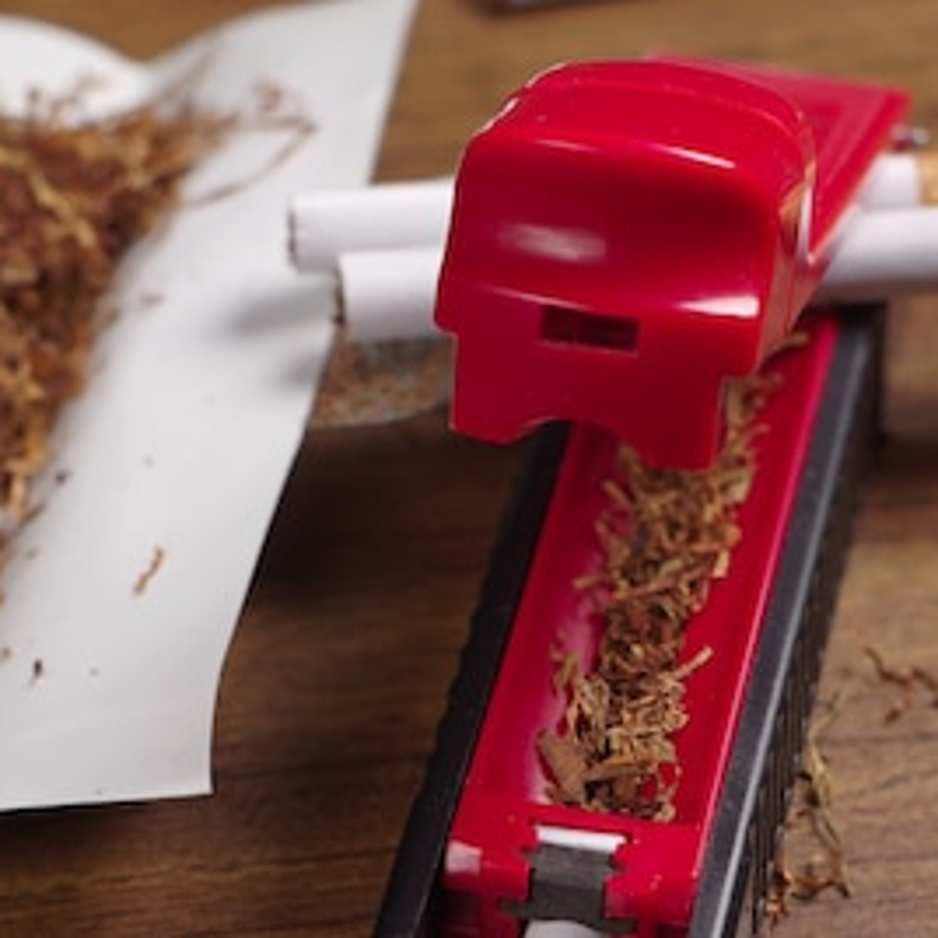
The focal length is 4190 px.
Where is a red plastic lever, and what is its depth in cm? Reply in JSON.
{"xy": [645, 243], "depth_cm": 36.8}
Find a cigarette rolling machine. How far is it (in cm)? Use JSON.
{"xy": [645, 365], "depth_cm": 37.1}
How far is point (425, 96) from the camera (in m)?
0.508
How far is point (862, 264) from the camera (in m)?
0.429
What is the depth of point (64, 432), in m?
0.443
